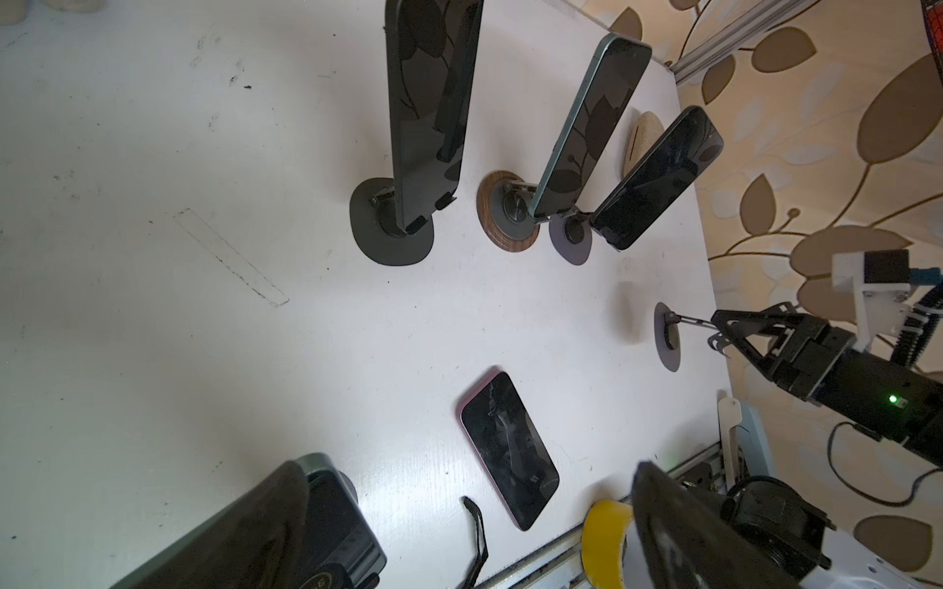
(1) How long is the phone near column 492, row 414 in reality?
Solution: about 146 mm
